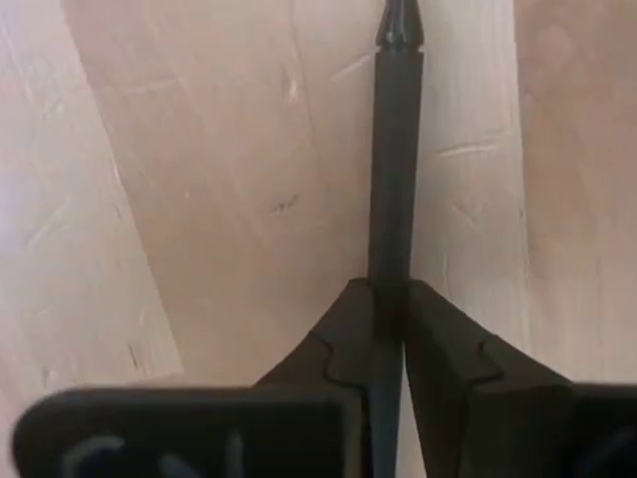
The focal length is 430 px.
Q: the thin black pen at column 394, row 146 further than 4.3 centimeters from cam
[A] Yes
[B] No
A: [A] Yes
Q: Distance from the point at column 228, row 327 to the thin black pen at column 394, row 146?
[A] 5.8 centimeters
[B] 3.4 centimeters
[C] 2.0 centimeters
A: [A] 5.8 centimeters
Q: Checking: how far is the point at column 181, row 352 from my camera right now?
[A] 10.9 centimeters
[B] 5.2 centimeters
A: [A] 10.9 centimeters
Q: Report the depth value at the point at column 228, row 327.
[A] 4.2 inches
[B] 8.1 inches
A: [A] 4.2 inches
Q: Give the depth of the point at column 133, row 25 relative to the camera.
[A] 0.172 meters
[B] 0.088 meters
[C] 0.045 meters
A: [B] 0.088 meters
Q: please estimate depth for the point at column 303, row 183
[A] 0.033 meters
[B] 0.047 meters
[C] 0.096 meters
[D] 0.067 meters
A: [C] 0.096 meters
